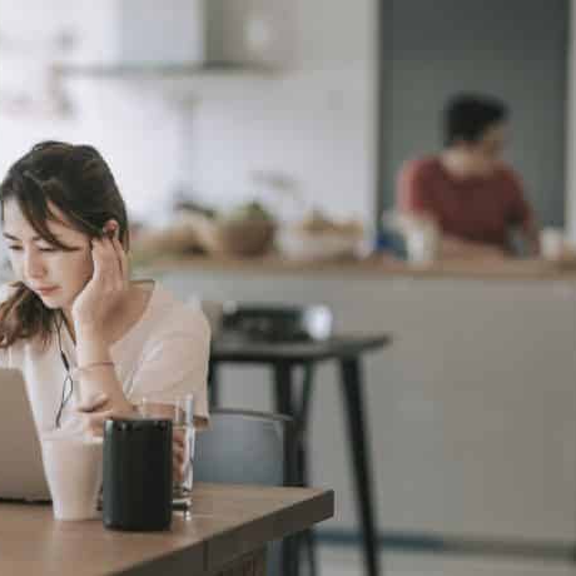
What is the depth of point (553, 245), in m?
5.320
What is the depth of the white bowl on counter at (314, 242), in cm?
529.7
